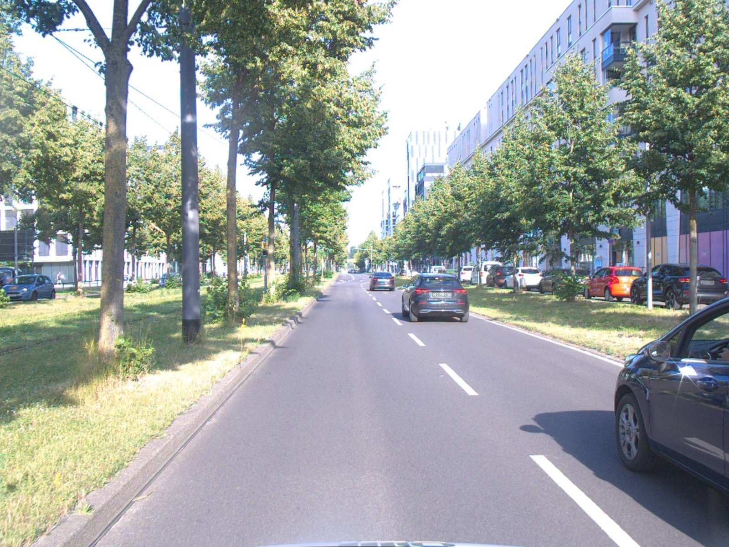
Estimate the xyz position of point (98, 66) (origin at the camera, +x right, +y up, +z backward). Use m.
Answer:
(-3.32, 2.46, -9.14)

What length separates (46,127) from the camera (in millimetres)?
28951

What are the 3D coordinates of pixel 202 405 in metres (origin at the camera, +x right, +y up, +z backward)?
(-1.66, -1.28, -7.51)

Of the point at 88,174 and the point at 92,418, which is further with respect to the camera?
the point at 88,174

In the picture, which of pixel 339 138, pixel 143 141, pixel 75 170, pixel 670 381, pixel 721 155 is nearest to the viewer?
pixel 670 381

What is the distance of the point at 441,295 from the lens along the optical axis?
2102 cm

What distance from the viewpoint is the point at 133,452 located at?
5458 millimetres

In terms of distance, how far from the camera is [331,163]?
26034 mm

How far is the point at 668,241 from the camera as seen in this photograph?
165ft

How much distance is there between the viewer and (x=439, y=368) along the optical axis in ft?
37.4

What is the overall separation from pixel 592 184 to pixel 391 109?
876 centimetres

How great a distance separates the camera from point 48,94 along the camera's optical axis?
2937 cm

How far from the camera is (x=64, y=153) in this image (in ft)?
96.0

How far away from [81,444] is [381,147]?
77.2 feet

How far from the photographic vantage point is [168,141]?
58305 millimetres

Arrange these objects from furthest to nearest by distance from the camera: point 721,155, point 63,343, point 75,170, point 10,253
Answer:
1. point 10,253
2. point 75,170
3. point 721,155
4. point 63,343

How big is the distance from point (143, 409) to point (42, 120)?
82.0 feet

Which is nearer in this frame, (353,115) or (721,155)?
(721,155)

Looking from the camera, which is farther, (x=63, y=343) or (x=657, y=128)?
(x=657, y=128)

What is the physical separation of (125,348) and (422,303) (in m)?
12.9

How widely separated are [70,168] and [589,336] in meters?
23.5

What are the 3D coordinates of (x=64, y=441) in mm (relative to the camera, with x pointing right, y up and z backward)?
(-2453, -1311, -6001)

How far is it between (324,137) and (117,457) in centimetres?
2229
